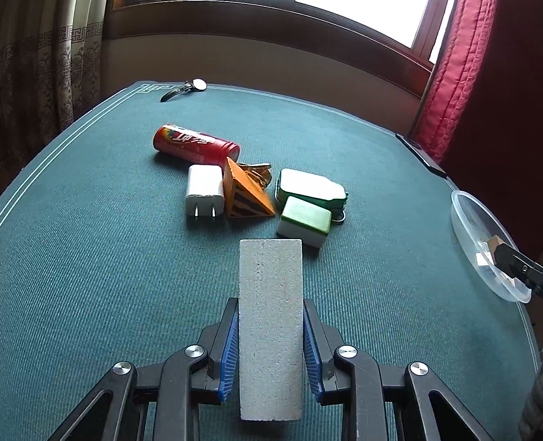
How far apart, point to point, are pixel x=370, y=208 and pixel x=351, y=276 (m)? 0.105 m
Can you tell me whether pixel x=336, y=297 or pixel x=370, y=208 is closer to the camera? Pixel x=336, y=297
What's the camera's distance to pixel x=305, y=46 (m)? 0.562 m
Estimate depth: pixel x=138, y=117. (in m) 0.302 m
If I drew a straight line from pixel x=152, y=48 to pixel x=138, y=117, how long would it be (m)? 0.451 m
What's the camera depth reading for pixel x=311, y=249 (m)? 0.191 m
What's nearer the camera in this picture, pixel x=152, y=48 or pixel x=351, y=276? Pixel x=351, y=276
